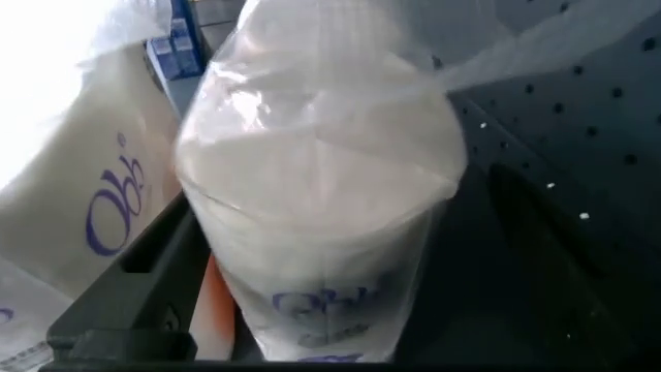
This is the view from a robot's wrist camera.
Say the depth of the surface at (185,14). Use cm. ~38.1 cm
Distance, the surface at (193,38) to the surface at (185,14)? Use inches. ~1.1 in
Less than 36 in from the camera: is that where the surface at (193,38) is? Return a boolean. True
